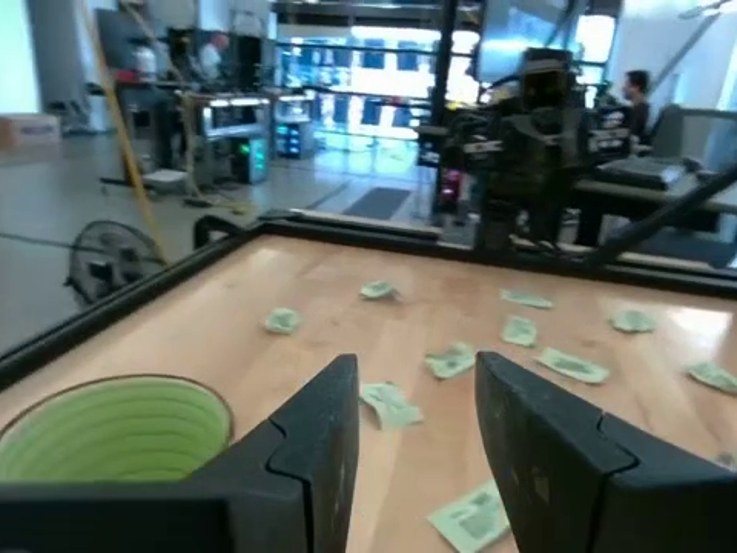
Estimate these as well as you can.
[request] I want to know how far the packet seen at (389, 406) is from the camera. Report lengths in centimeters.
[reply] 38.9 cm
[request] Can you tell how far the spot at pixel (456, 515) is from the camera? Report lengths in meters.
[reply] 0.291 m
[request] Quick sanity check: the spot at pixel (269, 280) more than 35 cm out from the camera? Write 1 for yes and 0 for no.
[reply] 1
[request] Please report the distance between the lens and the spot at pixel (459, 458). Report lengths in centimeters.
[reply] 34.0 cm
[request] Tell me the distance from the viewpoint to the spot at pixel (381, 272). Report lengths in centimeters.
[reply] 67.7 cm
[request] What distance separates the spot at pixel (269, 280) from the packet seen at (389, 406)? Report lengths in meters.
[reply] 0.286 m
